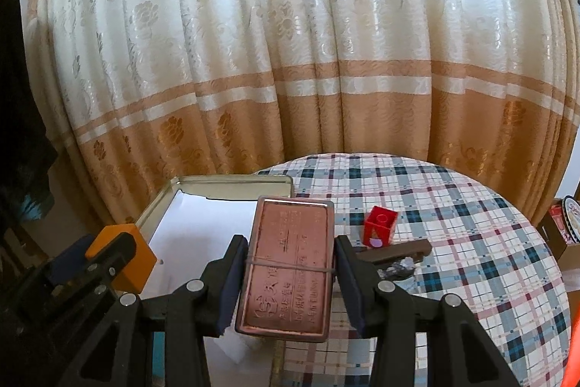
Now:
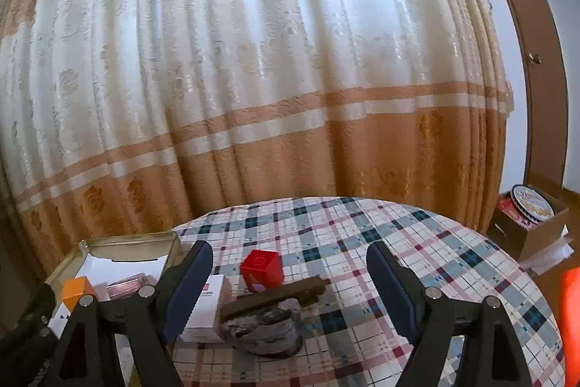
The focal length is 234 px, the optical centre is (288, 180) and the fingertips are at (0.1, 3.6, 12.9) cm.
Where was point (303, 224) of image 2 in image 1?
[404, 184]
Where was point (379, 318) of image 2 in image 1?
[465, 286]
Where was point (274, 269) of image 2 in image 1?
[393, 228]
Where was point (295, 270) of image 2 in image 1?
[401, 229]
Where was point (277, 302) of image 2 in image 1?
[396, 258]
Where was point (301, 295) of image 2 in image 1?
[413, 255]
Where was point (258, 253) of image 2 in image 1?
[380, 210]
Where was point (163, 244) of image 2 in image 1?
[273, 186]
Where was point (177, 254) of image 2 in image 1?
[290, 198]
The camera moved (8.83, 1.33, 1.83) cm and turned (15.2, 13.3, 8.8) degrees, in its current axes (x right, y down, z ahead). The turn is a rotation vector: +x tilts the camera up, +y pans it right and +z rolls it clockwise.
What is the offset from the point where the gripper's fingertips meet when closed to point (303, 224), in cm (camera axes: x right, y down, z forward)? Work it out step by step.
Match in image 1: (404, 184)
Lens distortion: too large to triangulate
Depth by eye: about 35.0 cm
Right of the camera = (x - centre x) * depth / focal length = (303 - 288) * 35.0 / 234 = 2.2 cm
Down from the camera = (y - centre y) * depth / focal length = (224 - 180) * 35.0 / 234 = 6.6 cm
Offset = (right, down, depth) - fingertips = (2.2, 6.6, 35.0) - (0.1, 3.6, 12.9) = (2.1, 3.0, 22.1) cm
Between the fingers? no
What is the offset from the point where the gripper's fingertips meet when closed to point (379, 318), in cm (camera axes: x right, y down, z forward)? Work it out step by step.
Match in image 1: (465, 286)
Lens distortion: too large to triangulate
Depth by eye: about 17.1 cm
Right of the camera: about 8.1 cm
Down from the camera: about 12.3 cm
Offset = (right, down, depth) - fingertips = (8.1, 12.3, 17.1) - (0.1, 3.6, 12.9) = (8.0, 8.7, 4.2) cm
Between the fingers? no
